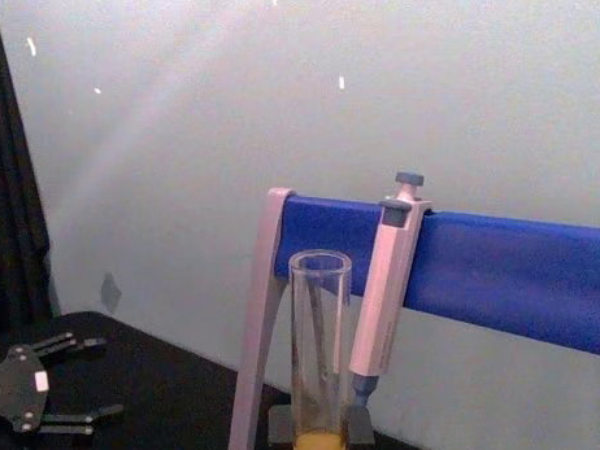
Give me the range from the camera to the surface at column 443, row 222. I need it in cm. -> 33.7
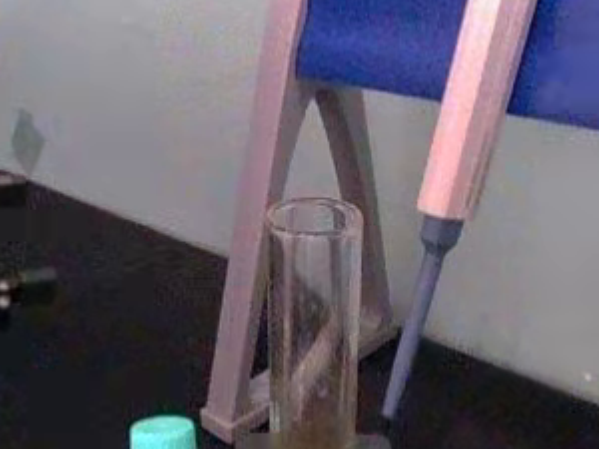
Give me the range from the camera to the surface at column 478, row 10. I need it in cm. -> 30.7
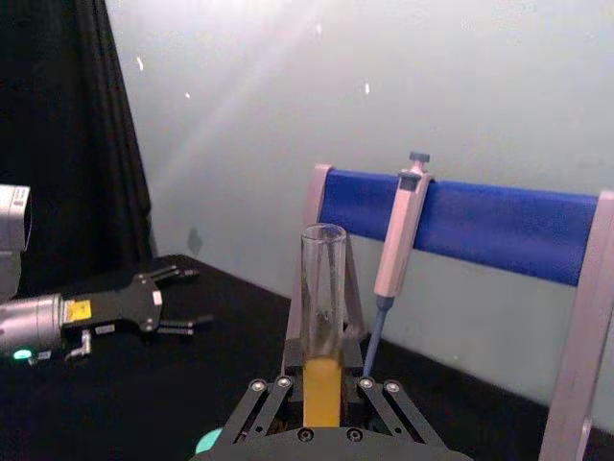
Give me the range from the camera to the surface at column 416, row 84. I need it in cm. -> 45.1
